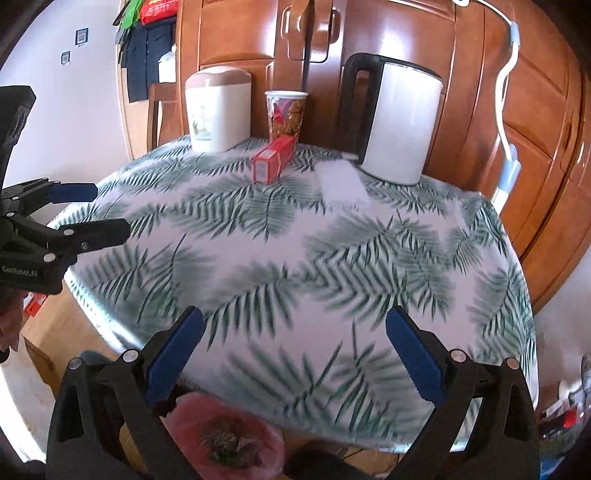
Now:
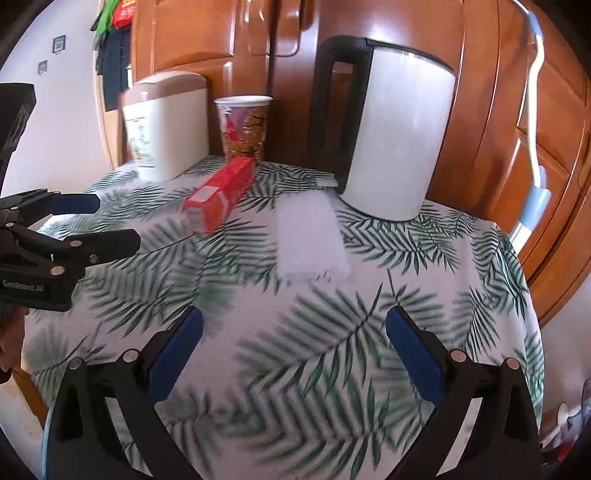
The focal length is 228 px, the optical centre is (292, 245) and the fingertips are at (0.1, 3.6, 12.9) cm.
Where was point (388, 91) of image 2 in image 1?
[393, 94]
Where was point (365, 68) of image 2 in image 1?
[378, 76]
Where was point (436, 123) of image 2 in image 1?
[428, 118]
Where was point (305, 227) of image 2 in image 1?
[338, 180]
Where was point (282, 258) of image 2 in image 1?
[325, 194]
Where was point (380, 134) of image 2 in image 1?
[388, 123]
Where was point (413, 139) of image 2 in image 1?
[411, 129]
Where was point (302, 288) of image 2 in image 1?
[340, 212]
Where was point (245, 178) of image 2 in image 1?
[290, 150]
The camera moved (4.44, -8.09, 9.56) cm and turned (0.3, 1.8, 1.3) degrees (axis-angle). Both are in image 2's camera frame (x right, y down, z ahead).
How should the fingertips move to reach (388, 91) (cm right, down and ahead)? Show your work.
In image 1: (393, 94)
Lens distortion: too large to triangulate
Estimated depth ≈ 19.2 cm
Right of the camera ≈ 10.5 cm
Down from the camera ≈ -16.9 cm
Offset = (right, down, depth) - fingertips = (10.5, -16.9, 19.2) - (0.1, 3.6, 12.9) = (10.4, -20.5, 6.3) cm
If I closed now, would that point be between the fingertips? no
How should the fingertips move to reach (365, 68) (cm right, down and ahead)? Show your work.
In image 1: (378, 76)
Lens distortion: too large to triangulate
Estimated depth ≈ 18.7 cm
Right of the camera ≈ 8.1 cm
Down from the camera ≈ -19.7 cm
Offset = (right, down, depth) - fingertips = (8.1, -19.7, 18.7) - (0.1, 3.6, 12.9) = (8.0, -23.3, 5.8) cm
If I closed now, would that point be between the fingertips? no
